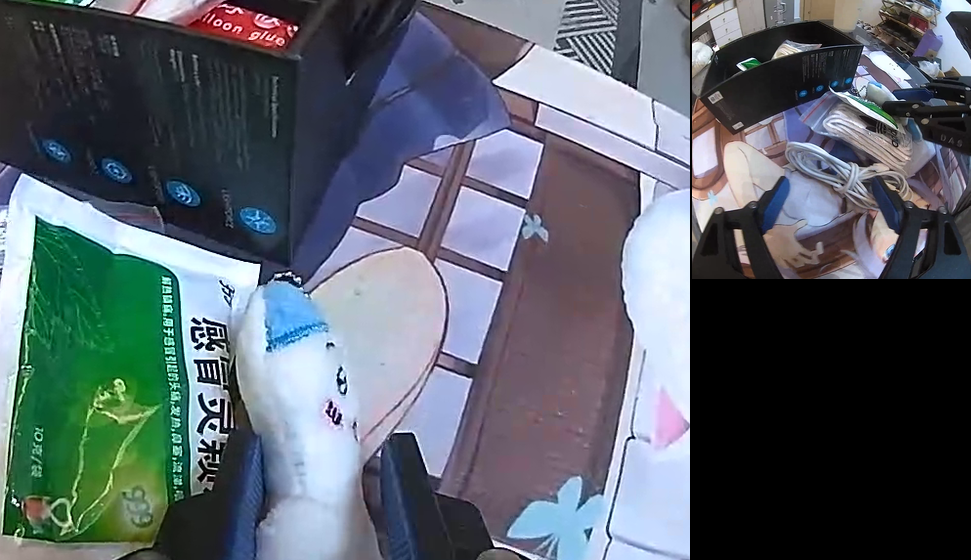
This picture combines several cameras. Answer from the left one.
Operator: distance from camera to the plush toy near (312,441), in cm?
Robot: It's 11.1 centimeters away.
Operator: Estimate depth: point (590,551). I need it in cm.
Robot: The depth is 13.2 centimeters.
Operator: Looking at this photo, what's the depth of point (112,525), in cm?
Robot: That's 9.8 centimeters.
